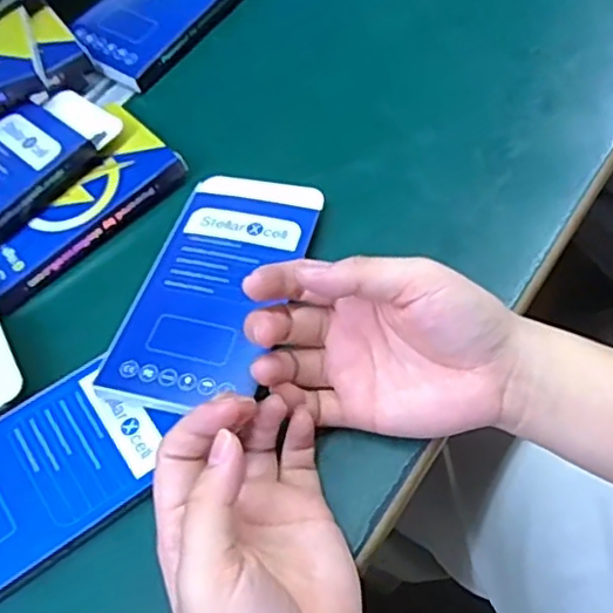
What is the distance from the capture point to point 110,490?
35.1cm

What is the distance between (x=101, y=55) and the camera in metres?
0.496

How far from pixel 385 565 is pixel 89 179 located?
0.395 metres

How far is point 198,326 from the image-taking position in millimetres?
375

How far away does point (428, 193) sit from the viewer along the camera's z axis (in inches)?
16.15

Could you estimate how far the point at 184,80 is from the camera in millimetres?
497

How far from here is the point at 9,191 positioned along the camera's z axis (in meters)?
0.427

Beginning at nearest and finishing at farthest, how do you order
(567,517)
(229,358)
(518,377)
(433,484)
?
(518,377), (229,358), (567,517), (433,484)

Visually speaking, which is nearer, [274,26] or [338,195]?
[338,195]

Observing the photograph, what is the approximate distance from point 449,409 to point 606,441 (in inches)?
3.13

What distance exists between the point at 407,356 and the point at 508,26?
0.269 m

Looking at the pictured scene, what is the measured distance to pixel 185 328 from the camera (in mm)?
375

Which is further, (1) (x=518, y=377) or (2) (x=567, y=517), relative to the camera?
(2) (x=567, y=517)

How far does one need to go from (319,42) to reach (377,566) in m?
0.433

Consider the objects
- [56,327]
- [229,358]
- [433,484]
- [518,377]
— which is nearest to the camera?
[518,377]

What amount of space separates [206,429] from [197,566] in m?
0.056

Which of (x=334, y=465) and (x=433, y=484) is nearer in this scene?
(x=334, y=465)

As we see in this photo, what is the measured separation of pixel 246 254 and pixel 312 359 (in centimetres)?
8.2

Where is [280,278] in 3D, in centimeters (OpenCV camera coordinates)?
(-1.0, -1.2, 32.5)

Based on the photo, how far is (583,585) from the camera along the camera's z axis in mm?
440

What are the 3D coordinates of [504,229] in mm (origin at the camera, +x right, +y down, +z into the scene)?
(117, -45, 393)

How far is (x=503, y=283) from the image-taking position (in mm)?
376

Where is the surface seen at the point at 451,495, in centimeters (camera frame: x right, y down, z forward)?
(10.9, 14.2, 49.9)
